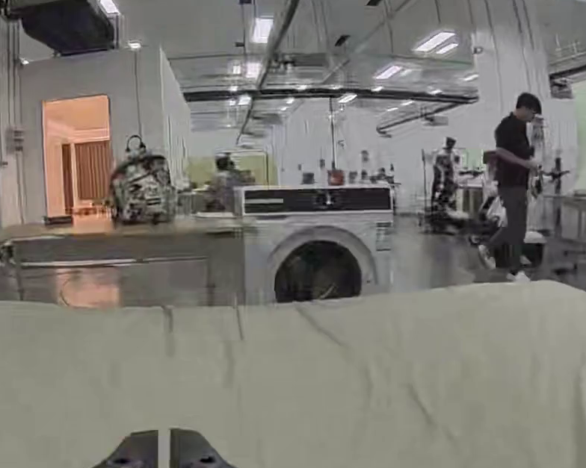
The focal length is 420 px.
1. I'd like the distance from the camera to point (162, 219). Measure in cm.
146.1
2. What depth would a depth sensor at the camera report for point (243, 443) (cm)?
46.1
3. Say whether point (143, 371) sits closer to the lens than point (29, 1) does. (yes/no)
yes
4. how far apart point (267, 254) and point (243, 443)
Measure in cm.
114.1
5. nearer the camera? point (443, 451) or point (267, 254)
point (443, 451)
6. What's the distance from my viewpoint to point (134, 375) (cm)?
61.4
